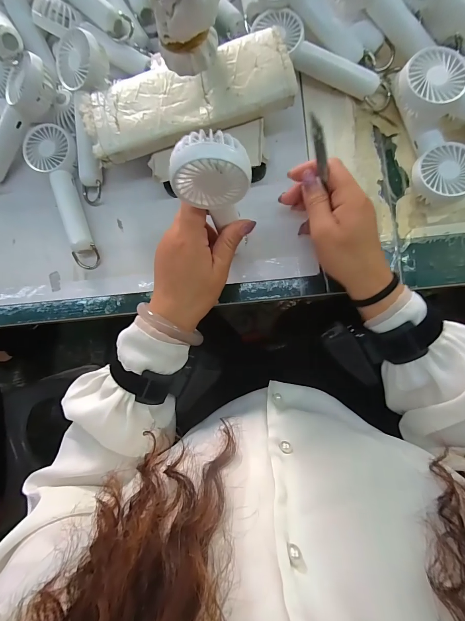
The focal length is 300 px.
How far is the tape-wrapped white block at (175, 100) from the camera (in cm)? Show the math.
Opposite edges: (88, 135), (291, 63)
Actual span ~ 22.4 cm
Span in pixels = sqrt((291 - 88)**2 + (135 - 63)**2) = 215 px
Depth = focal length * actual span / span in pixels = 300 * 22.4 / 215 = 31.3 cm
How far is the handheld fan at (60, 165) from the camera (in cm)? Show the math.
Opposite edges: (48, 123), (79, 266)
Actual span ~ 16.9 cm
Span in pixels = sqrt((79 - 48)**2 + (266 - 123)**2) = 146 px
Depth = focal length * actual span / span in pixels = 300 * 16.9 / 146 = 34.7 cm
